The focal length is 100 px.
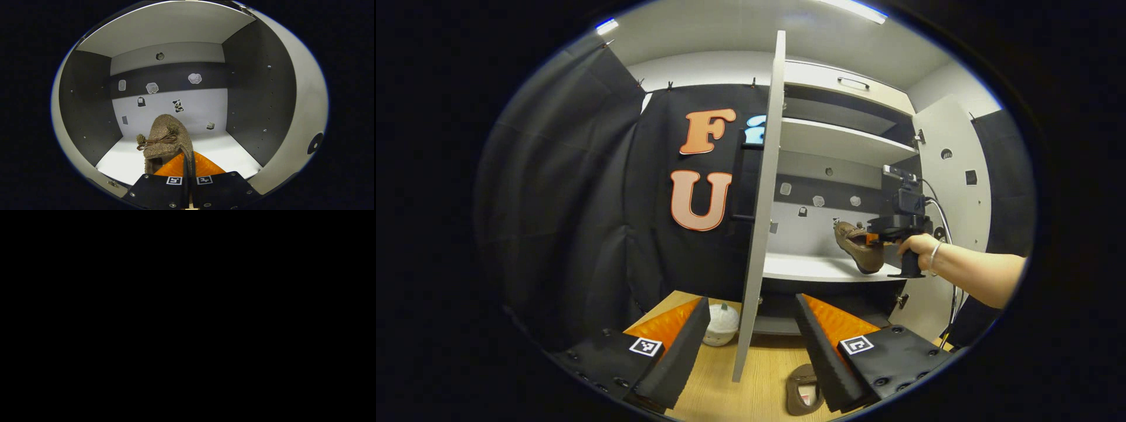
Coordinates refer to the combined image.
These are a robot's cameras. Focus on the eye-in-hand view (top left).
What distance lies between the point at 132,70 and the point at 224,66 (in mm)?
389

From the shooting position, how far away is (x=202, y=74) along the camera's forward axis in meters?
0.346

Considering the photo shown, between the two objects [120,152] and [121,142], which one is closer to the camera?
[120,152]

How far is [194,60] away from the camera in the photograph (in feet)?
1.077

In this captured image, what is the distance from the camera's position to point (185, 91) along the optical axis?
359 millimetres

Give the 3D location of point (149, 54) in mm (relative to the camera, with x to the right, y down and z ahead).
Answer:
(-156, -246, 305)

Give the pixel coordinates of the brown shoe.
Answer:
(166, 140)

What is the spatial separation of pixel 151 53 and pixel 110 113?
13.94 inches

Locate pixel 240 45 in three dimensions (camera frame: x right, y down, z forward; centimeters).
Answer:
(16.4, -21.5, 19.2)

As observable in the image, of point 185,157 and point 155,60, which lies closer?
point 185,157

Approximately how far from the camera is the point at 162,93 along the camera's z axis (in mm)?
355

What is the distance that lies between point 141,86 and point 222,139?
409 millimetres

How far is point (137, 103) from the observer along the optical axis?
0.355 metres

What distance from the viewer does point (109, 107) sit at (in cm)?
31.5

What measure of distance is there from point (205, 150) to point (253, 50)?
1.254 ft

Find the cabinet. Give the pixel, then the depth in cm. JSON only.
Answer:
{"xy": [257, 96], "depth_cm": 19.3}

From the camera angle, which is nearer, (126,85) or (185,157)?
(185,157)

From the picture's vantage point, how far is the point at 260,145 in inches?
6.91

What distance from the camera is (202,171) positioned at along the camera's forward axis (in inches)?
3.11
